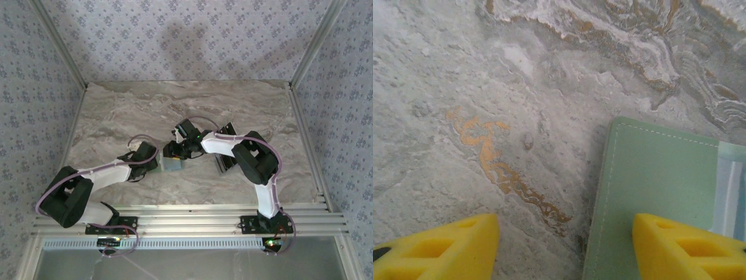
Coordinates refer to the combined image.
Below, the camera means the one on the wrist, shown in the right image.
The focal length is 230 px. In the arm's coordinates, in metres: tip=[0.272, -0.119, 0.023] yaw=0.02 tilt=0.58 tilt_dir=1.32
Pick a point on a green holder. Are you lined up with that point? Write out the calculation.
Green holder: at (653, 187)
Going straight down, the gripper lands at: (562, 221)
Error right in the picture ~ 0.038 m
Error up in the picture ~ 0.015 m
Picture right, in the arm's axes = (cos(yaw), sin(yaw)) = (cos(0.02), sin(0.02)) = (1.000, 0.020)
Picture up, in the arm's axes = (-sin(yaw), cos(yaw)) = (-0.020, 1.000)
Move = error right * picture right + error up * picture up = 0.038 * (1.000, 0.020) + 0.015 * (-0.020, 1.000) = (0.038, 0.016) m
Target = tip + move = (0.272, -0.119) + (0.038, 0.016) = (0.310, -0.103) m
Length of the move = sqrt(0.038**2 + 0.016**2) = 0.041 m
Lined up (within 0.02 m)? 0.041 >= 0.02, so no
